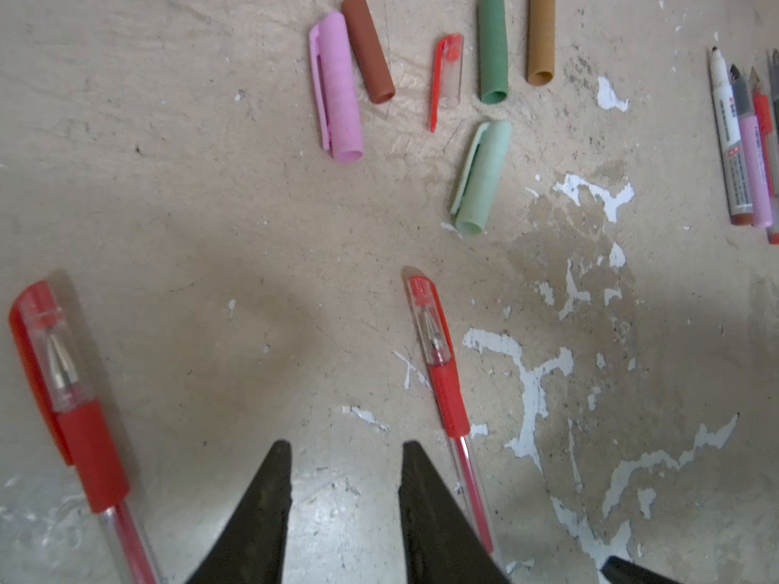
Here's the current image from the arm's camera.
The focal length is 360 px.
Check whether the red pen located at column 63, row 392 sits less than 5.4 cm away from the jaw tips.
=> No
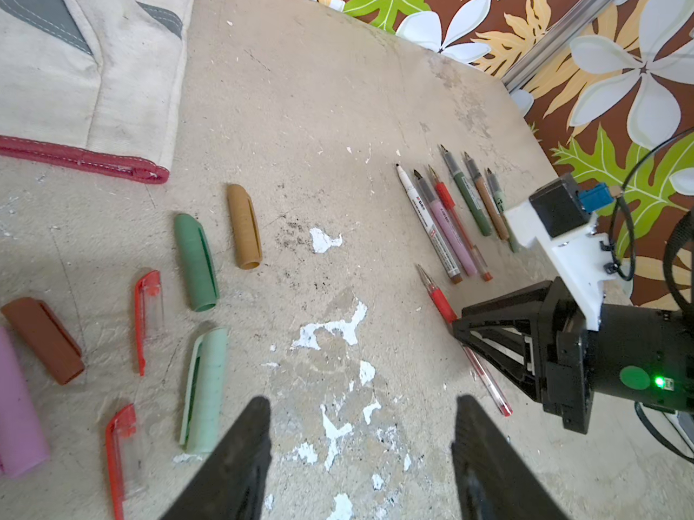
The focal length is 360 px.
Check whether the red pen located at column 439, row 185 sits less than 19 cm away from the jaw tips.
=> No
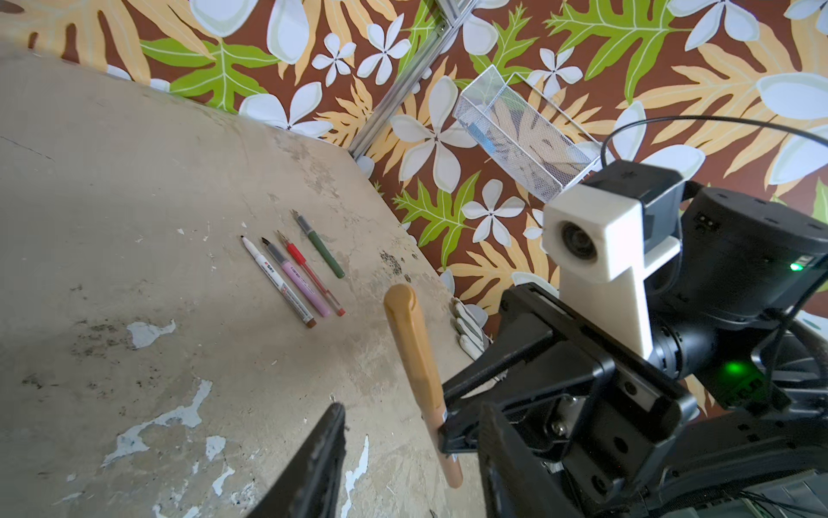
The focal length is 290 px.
Check whether the white marker sits less than 50 cm away from the jaw tips.
=> Yes
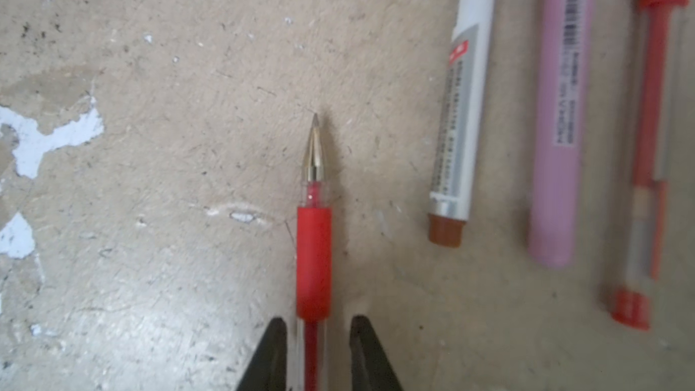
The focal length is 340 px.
Check whether the white marker sits less than 7.6 cm away from the jaw tips.
=> Yes
